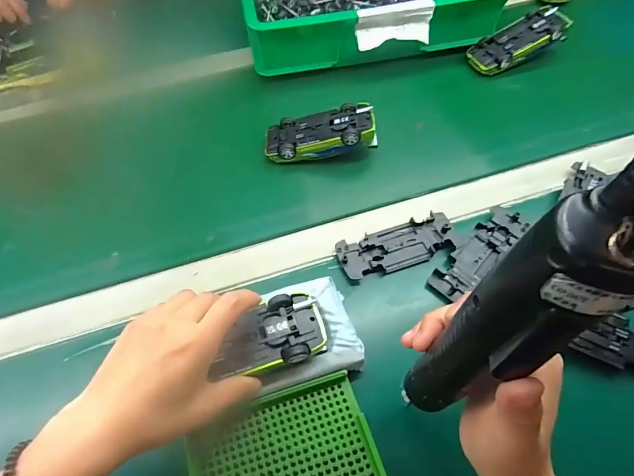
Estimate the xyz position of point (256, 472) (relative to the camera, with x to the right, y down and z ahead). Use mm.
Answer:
(-47, 177, 288)

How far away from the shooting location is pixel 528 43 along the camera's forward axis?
1.811ft

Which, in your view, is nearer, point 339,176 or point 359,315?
point 359,315

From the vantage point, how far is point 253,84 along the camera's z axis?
54.0 cm

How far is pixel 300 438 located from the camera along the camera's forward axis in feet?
0.99

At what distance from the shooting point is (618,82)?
648 mm

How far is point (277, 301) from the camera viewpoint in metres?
0.32

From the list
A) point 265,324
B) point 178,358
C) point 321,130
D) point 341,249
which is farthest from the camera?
point 321,130

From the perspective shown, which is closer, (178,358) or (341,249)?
(178,358)

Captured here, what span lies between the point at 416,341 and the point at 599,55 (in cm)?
67.6

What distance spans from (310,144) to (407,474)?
1.100 feet

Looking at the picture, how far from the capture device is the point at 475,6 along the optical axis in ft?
1.76

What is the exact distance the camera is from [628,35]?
659mm

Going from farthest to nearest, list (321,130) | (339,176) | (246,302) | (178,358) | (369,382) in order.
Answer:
(339,176)
(321,130)
(369,382)
(246,302)
(178,358)

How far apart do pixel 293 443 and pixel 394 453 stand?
8.2cm

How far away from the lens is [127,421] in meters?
0.21

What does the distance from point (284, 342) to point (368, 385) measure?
9.0 centimetres

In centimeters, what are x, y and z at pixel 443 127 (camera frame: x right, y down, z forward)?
(16.1, -14.2, 51.3)

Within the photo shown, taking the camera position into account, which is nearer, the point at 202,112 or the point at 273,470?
the point at 273,470

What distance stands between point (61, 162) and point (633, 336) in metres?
0.61

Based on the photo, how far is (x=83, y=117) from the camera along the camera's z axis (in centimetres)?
44.8

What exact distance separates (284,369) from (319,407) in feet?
0.14

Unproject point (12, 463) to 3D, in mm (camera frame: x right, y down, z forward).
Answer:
(-177, 131, 209)
